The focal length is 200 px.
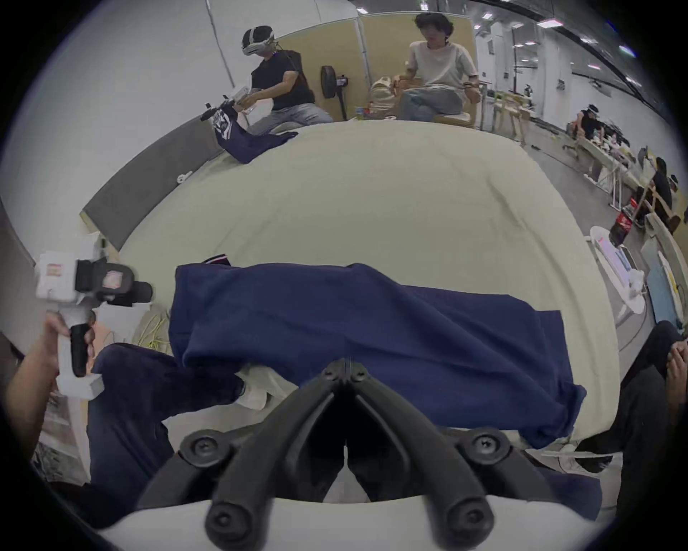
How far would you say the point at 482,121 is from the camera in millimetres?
2054

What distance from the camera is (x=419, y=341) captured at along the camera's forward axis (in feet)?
0.670

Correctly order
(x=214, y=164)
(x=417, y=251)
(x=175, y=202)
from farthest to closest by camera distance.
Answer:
(x=214, y=164)
(x=175, y=202)
(x=417, y=251)

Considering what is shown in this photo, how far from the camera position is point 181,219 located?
595 millimetres

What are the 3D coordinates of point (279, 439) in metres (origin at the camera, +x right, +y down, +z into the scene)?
(-0.023, 0.057, 0.054)

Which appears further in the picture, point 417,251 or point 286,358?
point 417,251

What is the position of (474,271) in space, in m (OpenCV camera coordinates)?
(0.194, -0.006, 0.264)

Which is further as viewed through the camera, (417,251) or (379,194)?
(379,194)

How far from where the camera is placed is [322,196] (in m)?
0.446

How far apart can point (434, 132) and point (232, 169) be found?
909mm

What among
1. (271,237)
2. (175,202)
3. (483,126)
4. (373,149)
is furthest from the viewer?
(483,126)

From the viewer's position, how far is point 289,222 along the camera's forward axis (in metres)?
0.409

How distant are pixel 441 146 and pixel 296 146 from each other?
0.583 meters

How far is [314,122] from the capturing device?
40.76 inches

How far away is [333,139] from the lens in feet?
2.372

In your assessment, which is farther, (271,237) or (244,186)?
(244,186)

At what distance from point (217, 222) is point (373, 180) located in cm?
43.1

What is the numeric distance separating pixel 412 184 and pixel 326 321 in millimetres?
364

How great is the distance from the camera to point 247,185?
1.947 ft

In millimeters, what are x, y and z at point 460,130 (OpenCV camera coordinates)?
(540, -675, 689)

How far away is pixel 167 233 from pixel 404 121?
1181 millimetres

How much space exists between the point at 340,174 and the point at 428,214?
0.268 metres

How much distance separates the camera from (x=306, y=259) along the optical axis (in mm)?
337
